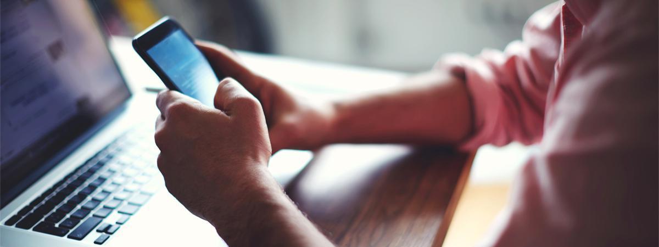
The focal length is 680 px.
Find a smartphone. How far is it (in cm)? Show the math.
Location: (177, 60)
Edge pixels: (146, 28), (213, 97)
Apparent size = √((213 - 146)² + (97 - 28)²) = 96 px
Real size ≈ 8.5 cm
Depth = focal length × real size / apparent size = 680 × 8.5 / 96 = 60.2 cm
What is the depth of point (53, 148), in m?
0.636
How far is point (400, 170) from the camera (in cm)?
67.0
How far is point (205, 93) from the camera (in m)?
0.620
